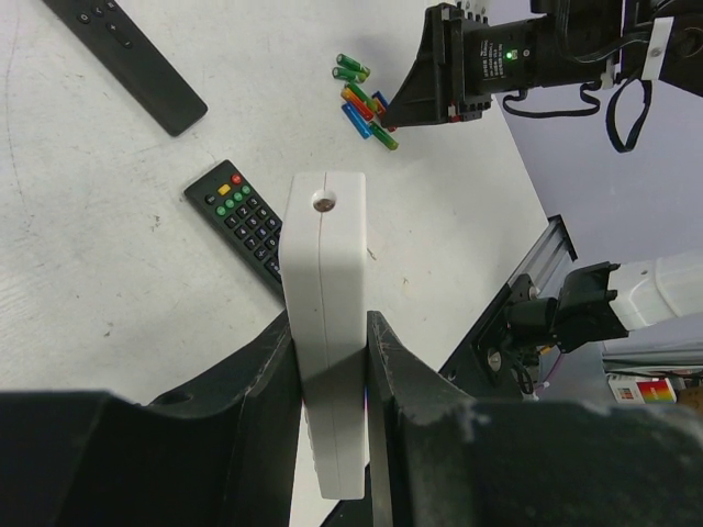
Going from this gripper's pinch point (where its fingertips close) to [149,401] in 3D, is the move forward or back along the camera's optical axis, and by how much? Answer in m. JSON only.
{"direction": "forward", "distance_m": 0.126}

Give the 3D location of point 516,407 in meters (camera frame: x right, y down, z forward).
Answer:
(0.013, 0.011, 0.033)

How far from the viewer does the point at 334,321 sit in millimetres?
105

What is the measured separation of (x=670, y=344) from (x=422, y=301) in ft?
1.838

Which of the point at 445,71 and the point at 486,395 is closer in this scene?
the point at 445,71

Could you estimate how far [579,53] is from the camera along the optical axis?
32.7cm

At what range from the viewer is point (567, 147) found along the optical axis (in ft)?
2.385

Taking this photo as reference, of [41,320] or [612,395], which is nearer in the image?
[41,320]

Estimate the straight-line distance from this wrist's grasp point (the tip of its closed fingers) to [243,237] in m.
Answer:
0.194

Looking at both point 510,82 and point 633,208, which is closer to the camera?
point 510,82

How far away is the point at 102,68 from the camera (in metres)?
0.297

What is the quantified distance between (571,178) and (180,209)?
26.67 inches

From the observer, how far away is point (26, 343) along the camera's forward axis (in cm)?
23.9

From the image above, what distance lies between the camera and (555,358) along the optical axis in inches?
26.76

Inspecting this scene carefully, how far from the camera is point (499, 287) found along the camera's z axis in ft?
1.980

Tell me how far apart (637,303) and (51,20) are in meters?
0.564

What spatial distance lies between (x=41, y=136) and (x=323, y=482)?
26.2cm

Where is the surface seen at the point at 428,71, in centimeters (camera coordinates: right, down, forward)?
(7.5, -18.6, 40.6)

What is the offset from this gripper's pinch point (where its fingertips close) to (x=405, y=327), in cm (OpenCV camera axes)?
(6.4, 4.5, 30.6)

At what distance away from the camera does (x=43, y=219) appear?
0.256 metres

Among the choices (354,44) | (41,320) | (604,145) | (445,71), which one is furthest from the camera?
(604,145)

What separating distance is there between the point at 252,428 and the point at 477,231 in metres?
0.563

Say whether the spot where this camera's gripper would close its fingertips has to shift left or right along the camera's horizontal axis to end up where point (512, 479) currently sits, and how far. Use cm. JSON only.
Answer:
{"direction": "right", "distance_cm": 1.6}

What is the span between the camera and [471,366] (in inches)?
20.62

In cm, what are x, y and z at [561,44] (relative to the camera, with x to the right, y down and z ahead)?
(16.3, -17.2, 32.7)

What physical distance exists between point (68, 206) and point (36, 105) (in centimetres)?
6.6

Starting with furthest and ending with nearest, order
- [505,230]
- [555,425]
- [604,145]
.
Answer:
[604,145]
[505,230]
[555,425]
